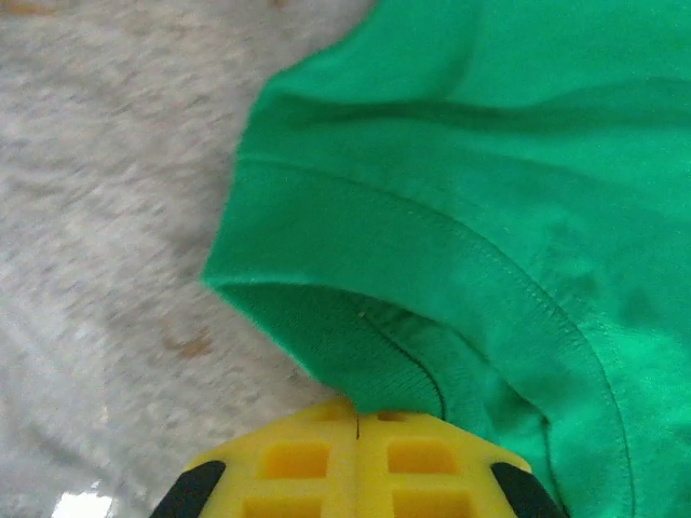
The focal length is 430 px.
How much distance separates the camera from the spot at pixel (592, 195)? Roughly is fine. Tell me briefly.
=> The spot at pixel (592, 195) is at a depth of 10cm.
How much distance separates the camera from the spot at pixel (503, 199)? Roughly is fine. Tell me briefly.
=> The spot at pixel (503, 199) is at a depth of 9cm.
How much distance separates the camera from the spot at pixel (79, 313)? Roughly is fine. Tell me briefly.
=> The spot at pixel (79, 313) is at a depth of 8cm.
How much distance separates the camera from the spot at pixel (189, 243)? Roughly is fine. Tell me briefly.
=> The spot at pixel (189, 243) is at a depth of 8cm.
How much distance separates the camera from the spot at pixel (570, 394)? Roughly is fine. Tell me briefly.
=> The spot at pixel (570, 394) is at a depth of 10cm.
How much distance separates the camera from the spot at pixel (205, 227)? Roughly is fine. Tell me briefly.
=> The spot at pixel (205, 227) is at a depth of 8cm.
